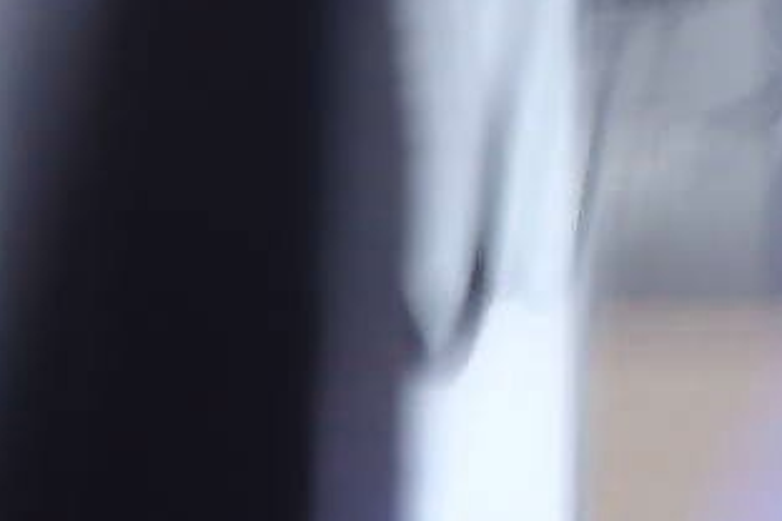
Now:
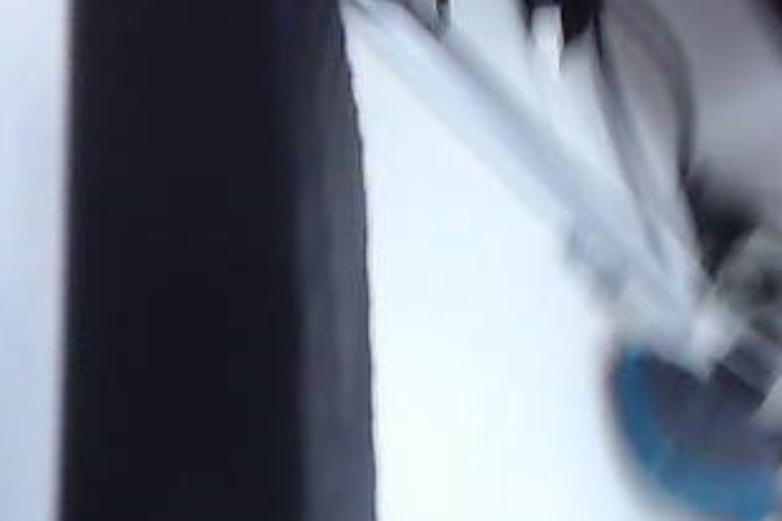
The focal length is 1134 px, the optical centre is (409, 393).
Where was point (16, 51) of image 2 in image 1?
out of view
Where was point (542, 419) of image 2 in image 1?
out of view
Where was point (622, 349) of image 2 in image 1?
out of view
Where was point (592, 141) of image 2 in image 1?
out of view
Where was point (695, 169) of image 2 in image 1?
out of view
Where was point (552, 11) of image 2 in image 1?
out of view
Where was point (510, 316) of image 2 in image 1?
out of view
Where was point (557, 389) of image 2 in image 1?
out of view
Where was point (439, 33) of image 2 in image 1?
out of view
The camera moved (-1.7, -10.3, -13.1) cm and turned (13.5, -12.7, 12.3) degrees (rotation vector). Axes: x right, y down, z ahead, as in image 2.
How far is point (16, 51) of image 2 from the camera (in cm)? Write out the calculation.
Same point in image 1: out of view, so can't triangulate
Estimated depth ≈ 18.2 cm
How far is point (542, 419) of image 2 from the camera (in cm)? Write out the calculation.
Same point in image 1: out of view, so can't triangulate
Estimated depth ≈ 32.8 cm
